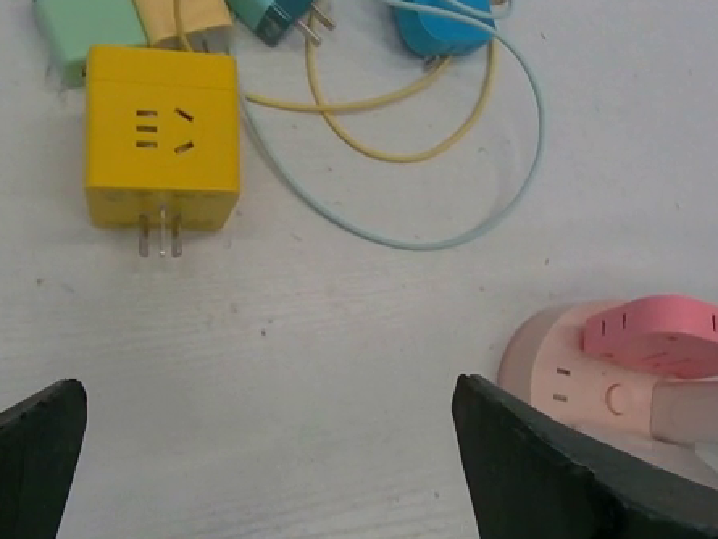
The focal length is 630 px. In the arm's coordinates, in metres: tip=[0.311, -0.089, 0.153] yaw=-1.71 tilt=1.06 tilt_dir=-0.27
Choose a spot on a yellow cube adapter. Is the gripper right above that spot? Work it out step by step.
Yellow cube adapter: pixel (162, 134)
Spot straight below the gripper: (210, 398)
Gap right in the picture ≈ -0.028 m
Gap up in the picture ≈ 0.097 m
Picture right, in the arm's axes = (cos(yaw), sin(yaw)) = (cos(-1.71), sin(-1.71)) = (-0.139, -0.990)
Picture up, in the arm's axes = (-sin(yaw), cos(yaw)) = (0.990, -0.139)
Move = gap right × picture right + gap up × picture up = -0.028 × (-0.139, -0.990) + 0.097 × (0.990, -0.139) = (0.100, 0.014) m
New position = tip + move = (0.311, -0.089) + (0.100, 0.014) = (0.411, -0.075) m
Distance to move = √(0.100² + 0.014²) = 0.101 m
Lined up (within 0.02 m)? 0.101 ≥ 0.02, so no
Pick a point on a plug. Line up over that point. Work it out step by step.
Plug: pixel (676, 336)
Spot straight below the gripper: (210, 398)
Gap right in the picture ≈ 0.182 m
Gap up in the picture ≈ 0.025 m
Picture right, in the arm's axes = (cos(yaw), sin(yaw)) = (cos(-1.71), sin(-1.71)) = (-0.139, -0.990)
Picture up, in the arm's axes = (-sin(yaw), cos(yaw)) = (0.990, -0.139)
Move = gap right × picture right + gap up × picture up = 0.182 × (-0.139, -0.990) + 0.025 × (0.990, -0.139) = (-0.001, -0.184) m
New position = tip + move = (0.311, -0.089) + (-0.001, -0.184) = (0.310, -0.273) m
Distance to move = √((-0.001)² + (-0.184)²) = 0.184 m
Lined up already (within 0.02 m)? 0.184 ≥ 0.02, so no
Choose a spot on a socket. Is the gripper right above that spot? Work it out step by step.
Socket: pixel (565, 370)
Spot straight below the gripper: (210, 398)
Gap right in the picture ≈ 0.167 m
Gap up in the picture ≈ 0.014 m
Picture right, in the arm's axes = (cos(yaw), sin(yaw)) = (cos(-1.71), sin(-1.71)) = (-0.139, -0.990)
Picture up, in the arm's axes = (-sin(yaw), cos(yaw)) = (0.990, -0.139)
Move = gap right × picture right + gap up × picture up = 0.167 × (-0.139, -0.990) + 0.014 × (0.990, -0.139) = (-0.009, -0.167) m
New position = tip + move = (0.311, -0.089) + (-0.009, -0.167) = (0.302, -0.256) m
Distance to move = √((-0.009)² + (-0.167)²) = 0.167 m
Lined up (within 0.02 m)? 0.167 ≥ 0.02, so no
